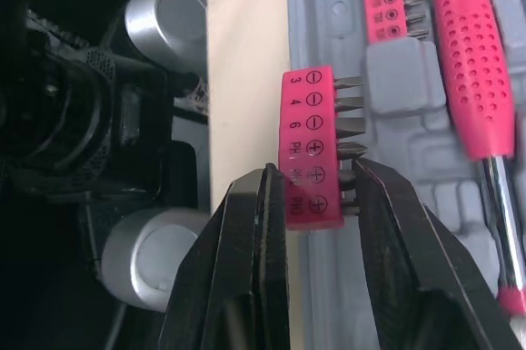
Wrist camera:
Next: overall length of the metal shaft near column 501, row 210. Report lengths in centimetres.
The estimate for the length of the metal shaft near column 501, row 210 is 4.3 cm.
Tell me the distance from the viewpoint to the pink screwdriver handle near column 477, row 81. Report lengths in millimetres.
The pink screwdriver handle near column 477, row 81 sits 129 mm from the camera.
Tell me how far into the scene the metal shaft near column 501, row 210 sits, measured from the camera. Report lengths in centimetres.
Measured from the camera, the metal shaft near column 501, row 210 is 12.1 cm away.
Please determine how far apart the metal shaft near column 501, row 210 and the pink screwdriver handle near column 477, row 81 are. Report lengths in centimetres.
Between the metal shaft near column 501, row 210 and the pink screwdriver handle near column 477, row 81, the distance is 4.7 cm.
